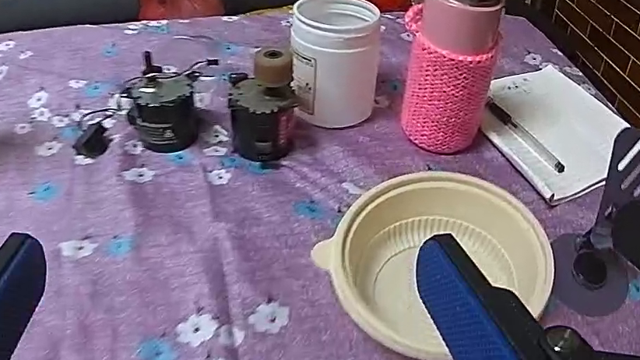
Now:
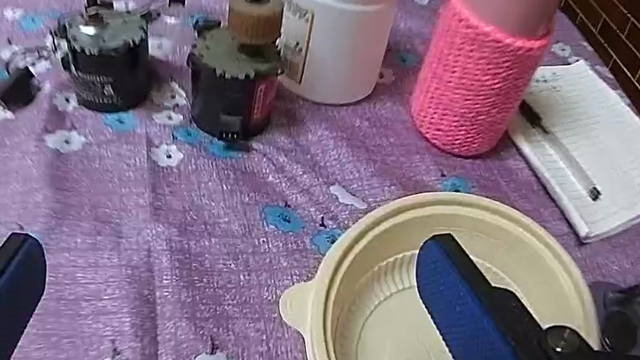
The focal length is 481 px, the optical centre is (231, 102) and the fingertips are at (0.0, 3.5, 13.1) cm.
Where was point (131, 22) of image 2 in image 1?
[180, 81]
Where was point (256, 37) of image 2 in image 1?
[276, 82]
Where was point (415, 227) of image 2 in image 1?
[407, 201]
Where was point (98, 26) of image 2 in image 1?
[155, 86]
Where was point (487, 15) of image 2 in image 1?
[443, 42]
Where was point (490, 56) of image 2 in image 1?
[449, 72]
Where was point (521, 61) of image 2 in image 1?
[474, 72]
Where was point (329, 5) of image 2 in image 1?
[327, 52]
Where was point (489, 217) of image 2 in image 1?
[459, 186]
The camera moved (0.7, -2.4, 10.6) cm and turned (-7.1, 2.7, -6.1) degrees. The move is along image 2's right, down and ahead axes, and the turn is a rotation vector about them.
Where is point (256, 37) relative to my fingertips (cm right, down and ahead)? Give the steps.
Same point in image 1: (276, 82)
Lens distortion: too large to triangulate
Depth by eye: about 28.9 cm
Right of the camera = (x - centre x) * depth / focal length = (256 - 231) * 28.9 / 481 = 1.5 cm
Down from the camera = (y - centre y) * depth / focal length = (37 - 102) * 28.9 / 481 = -3.9 cm
From the fingertips = (right, down, depth) - fingertips = (1.5, -3.9, 28.9) - (0.0, 3.5, 13.1) = (1.5, -7.4, 15.8) cm
Between the fingers? no
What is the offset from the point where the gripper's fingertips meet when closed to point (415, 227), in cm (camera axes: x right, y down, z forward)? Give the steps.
Same point in image 1: (407, 201)
Lens distortion: large, but it mostly cancels out here
Corrected for the turn = (407, 201) rotated by (7.1, -2.7, 6.1) degrees = (371, 155)
Shift in y = 155 - 227 = -72 px
Pixels from centre = 155 - 102 = 53 px
Depth = (focal length * move down - pixels from centre * move ahead) / shift = (481 * (-2.4) - 53 * 10.6) / (-72) = (-1154.4 - 561.8) / (-72) = -1716.2 / (-72) = 23.8 cm
Right of the camera: about 9.8 cm
Down from the camera: about 6.7 cm
From the fingertips = (right, down, depth) - fingertips = (9.8, 6.7, 23.8) - (0.0, 3.5, 13.1) = (9.8, 3.2, 10.7) cm
Between the fingers? no
